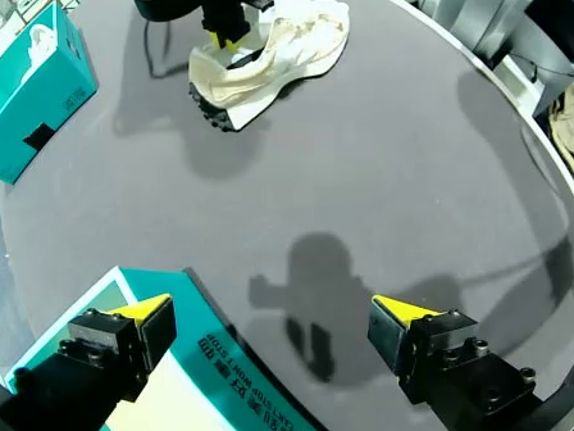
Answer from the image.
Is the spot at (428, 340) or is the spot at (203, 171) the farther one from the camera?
The spot at (203, 171), it's more distant.
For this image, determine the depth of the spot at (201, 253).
I'd estimate 31.9 cm.
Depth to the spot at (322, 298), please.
30.3 cm from the camera.
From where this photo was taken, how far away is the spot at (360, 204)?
It's 32.4 cm away.
